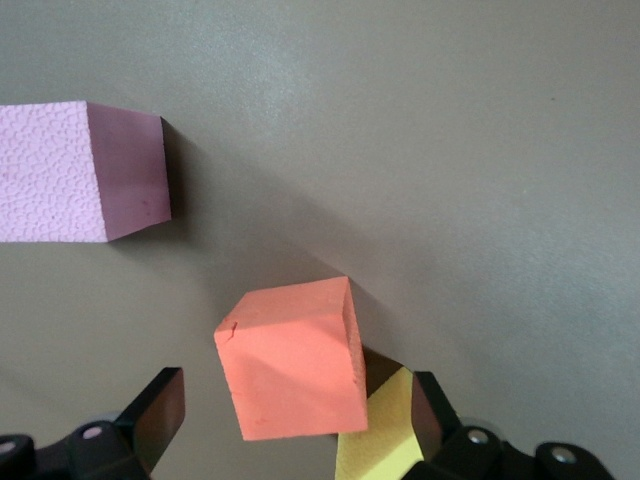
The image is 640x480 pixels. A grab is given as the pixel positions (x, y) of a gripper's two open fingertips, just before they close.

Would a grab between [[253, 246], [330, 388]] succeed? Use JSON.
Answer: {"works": false, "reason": "finger_hits_object"}

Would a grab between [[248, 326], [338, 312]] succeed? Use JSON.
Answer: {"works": false, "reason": "too_narrow"}

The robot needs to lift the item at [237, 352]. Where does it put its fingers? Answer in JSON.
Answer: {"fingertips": [[266, 280], [381, 397]]}

